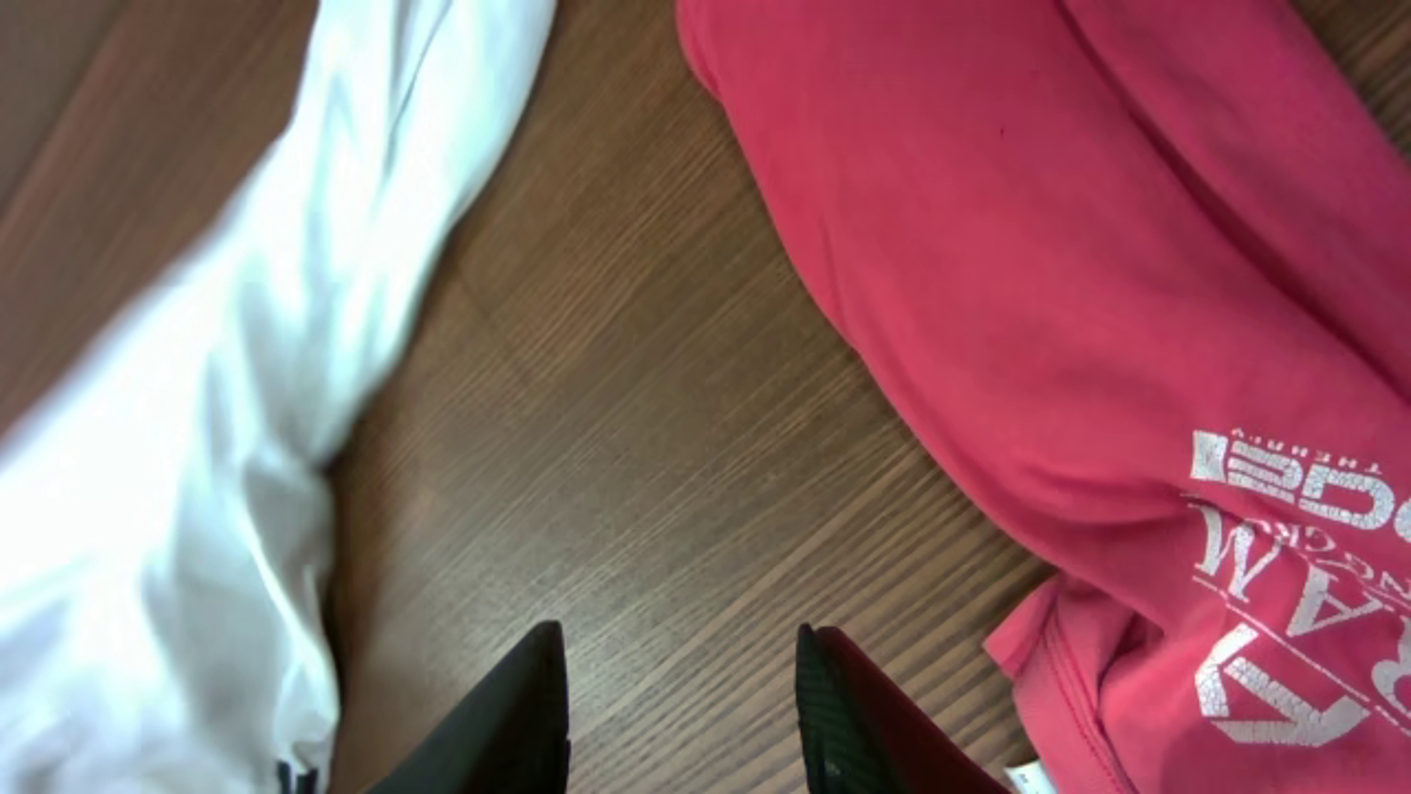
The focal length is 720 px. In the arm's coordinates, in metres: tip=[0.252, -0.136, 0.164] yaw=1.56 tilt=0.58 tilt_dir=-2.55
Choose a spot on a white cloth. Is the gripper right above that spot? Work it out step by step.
White cloth: at (168, 684)
Going straight down, the gripper lands at: (868, 510)
Offset right in the image ≈ -0.348 m
Offset up in the image ≈ -0.105 m
Image right, in the arm's axes = (cos(yaw), sin(yaw)) = (cos(1.56), sin(1.56)) = (0.011, 1.000)
Image up, in the arm's axes = (-sin(yaw), cos(yaw)) = (-1.000, 0.011)
Move = offset right * image right + offset up * image up = -0.348 * (0.011, 1.000) + (-0.105) * (-1.000, 0.011) = (0.101, -0.349) m
Target = tip + move = (0.252, -0.136) + (0.101, -0.349) = (0.353, -0.485) m
Length of the move = sqrt(0.101^2 + (-0.349)^2) = 0.363 m
Lined up (within 0.02 m)? 0.363 >= 0.02, so no
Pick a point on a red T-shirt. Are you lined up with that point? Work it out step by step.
Red T-shirt: at (1085, 184)
Going straight down, the gripper lands at: (868, 510)
Offset right in the image ≈ 0.069 m
Offset up in the image ≈ 0.105 m
Image right, in the arm's axes = (cos(yaw), sin(yaw)) = (cos(1.56), sin(1.56)) = (0.011, 1.000)
Image up, in the arm's axes = (-sin(yaw), cos(yaw)) = (-1.000, 0.011)
Move = offset right * image right + offset up * image up = 0.069 * (0.011, 1.000) + 0.105 * (-1.000, 0.011) = (-0.104, 0.070) m
Target = tip + move = (0.252, -0.136) + (-0.104, 0.070) = (0.148, -0.066) m
Length of the move = sqrt((-0.104)^2 + 0.070^2) = 0.125 m
Lined up (within 0.02 m)? 0.125 >= 0.02, so no
